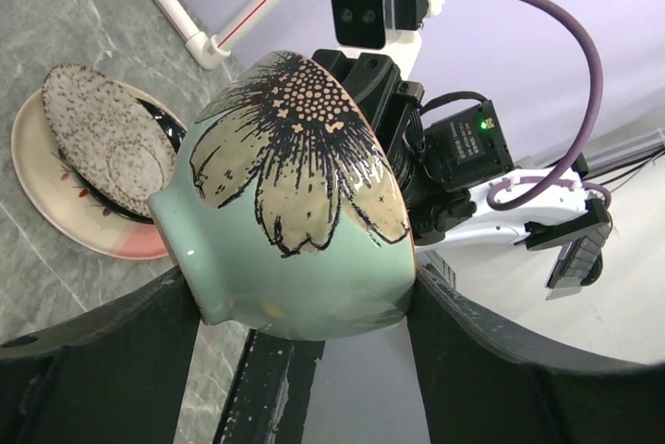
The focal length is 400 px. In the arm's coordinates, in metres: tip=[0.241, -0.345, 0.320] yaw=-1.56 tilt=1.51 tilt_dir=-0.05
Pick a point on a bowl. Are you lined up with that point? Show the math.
Bowl: pixel (302, 213)
Where the gripper would land, going straight down: (39, 386)
Gap right in the image ≈ -0.029 m, after correcting for the viewing angle (in raw pixels, the point is right of the landing spot)
Gap up in the image ≈ -0.002 m
Image right, in the arm's axes = (cos(yaw), sin(yaw)) = (cos(-1.56), sin(-1.56)) = (0.011, -1.000)
Image up, in the arm's axes = (-sin(yaw), cos(yaw)) = (1.000, 0.011)
Move = gap right · image right + gap up · image up = -0.029 · (0.011, -1.000) + (-0.002) · (1.000, 0.011) = (-0.002, 0.029) m
Target = tip + move = (0.241, -0.345) + (-0.002, 0.029) = (0.239, -0.316) m
Distance to move = √((-0.002)² + 0.029²) = 0.029 m
Lined up (within 0.02 m)? 0.029 ≥ 0.02, so no
